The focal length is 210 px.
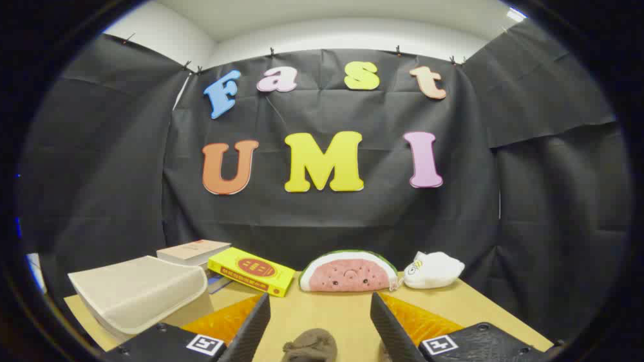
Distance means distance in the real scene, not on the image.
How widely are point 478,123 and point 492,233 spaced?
0.670 metres

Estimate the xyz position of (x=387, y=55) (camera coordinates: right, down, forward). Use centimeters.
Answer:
(38.8, -91.4, 100.6)

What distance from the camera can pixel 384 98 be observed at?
3.158 ft

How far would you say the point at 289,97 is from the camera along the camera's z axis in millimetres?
1009

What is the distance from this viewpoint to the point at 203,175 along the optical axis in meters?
0.989

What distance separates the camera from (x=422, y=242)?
33.02 inches

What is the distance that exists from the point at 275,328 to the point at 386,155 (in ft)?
2.848

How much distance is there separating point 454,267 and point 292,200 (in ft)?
2.338

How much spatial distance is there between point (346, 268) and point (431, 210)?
21.76 inches

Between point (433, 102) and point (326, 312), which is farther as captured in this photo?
point (433, 102)

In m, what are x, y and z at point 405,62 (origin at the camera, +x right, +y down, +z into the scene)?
(0.492, -0.860, 0.987)

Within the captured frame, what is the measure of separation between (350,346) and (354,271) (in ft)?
0.924

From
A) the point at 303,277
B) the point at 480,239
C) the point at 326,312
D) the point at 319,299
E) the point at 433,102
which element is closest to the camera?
the point at 326,312

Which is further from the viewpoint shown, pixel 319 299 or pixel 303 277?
pixel 303 277

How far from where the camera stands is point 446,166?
86.7 cm

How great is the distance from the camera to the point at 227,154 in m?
1.002

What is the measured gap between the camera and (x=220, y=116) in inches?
41.19

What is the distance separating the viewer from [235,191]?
95.4 centimetres

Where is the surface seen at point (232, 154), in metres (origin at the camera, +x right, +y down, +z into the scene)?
(-0.459, -0.166, 0.999)

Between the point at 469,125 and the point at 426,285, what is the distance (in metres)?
0.918

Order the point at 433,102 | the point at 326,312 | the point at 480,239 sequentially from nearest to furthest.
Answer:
the point at 326,312 < the point at 480,239 < the point at 433,102

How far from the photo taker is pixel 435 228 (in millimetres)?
841

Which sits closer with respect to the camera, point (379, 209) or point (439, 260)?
point (439, 260)
